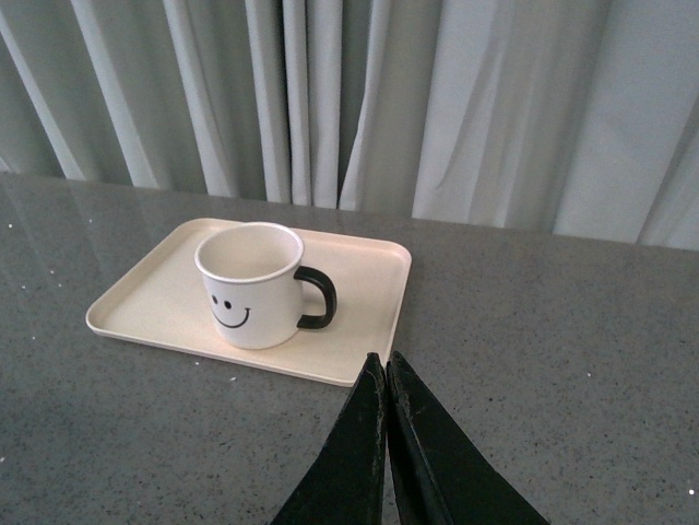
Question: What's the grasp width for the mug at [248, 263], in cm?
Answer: Roughly 9.0 centimetres

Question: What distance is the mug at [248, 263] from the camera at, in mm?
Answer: Roughly 428 millimetres

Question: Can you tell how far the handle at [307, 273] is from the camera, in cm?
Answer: Roughly 37.1 centimetres

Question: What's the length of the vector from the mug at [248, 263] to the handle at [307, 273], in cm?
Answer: Roughly 8.6 centimetres

